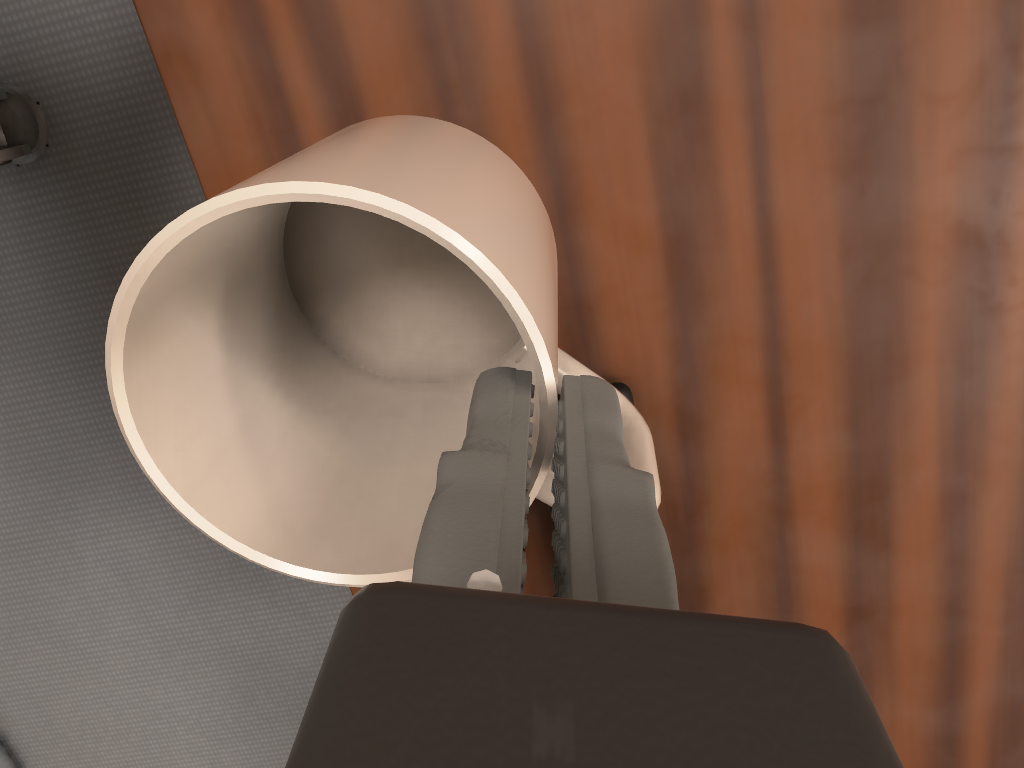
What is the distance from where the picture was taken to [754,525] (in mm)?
489

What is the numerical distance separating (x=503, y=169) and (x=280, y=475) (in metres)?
0.095

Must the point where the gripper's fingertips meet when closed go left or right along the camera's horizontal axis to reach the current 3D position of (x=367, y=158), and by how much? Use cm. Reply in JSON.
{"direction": "left", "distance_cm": 3.5}

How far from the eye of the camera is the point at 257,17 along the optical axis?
385 mm

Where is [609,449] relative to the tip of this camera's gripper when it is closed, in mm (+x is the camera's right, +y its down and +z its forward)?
(10, 6, -33)

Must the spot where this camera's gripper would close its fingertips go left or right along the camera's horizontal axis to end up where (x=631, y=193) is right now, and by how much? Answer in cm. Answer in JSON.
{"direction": "right", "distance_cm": 5.4}

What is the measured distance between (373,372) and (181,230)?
0.115 metres

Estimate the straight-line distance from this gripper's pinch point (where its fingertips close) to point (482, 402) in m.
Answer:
0.023

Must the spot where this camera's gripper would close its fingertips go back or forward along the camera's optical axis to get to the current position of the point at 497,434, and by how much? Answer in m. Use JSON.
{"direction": "back", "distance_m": 0.032}

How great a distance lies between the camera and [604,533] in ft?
0.367

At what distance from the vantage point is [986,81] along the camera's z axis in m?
0.384

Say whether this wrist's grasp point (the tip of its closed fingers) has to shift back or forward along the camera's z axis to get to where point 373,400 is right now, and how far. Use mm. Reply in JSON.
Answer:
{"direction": "forward", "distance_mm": 75}

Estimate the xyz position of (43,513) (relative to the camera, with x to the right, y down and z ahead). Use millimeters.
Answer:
(-573, 158, 987)

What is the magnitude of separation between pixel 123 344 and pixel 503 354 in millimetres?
118

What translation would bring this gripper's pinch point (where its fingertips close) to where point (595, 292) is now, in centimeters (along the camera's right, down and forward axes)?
(3.8, -5.4, 26.5)

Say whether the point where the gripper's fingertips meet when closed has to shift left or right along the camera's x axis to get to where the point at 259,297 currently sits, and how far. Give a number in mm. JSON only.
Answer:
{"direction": "left", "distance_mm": 77}

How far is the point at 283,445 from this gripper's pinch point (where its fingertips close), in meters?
0.077

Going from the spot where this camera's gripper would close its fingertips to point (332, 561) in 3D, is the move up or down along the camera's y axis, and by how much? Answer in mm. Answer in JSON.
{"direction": "down", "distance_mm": 35}

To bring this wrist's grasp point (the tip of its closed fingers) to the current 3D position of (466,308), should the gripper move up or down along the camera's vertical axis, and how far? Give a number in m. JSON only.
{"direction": "up", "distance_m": 0.028}

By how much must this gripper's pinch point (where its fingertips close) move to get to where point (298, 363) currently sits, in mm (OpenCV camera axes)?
(-69, -11, 66)
